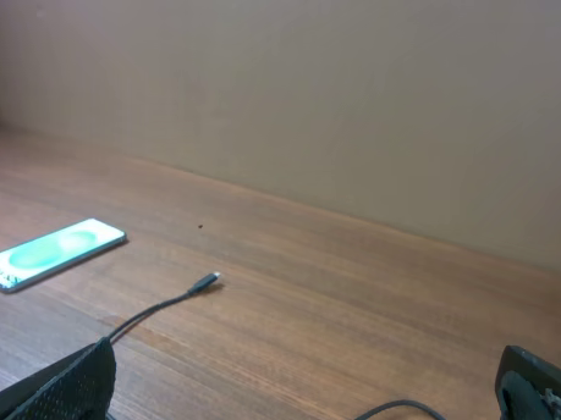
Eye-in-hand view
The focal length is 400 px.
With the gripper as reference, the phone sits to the left.
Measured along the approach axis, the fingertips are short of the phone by 0.284 meters.
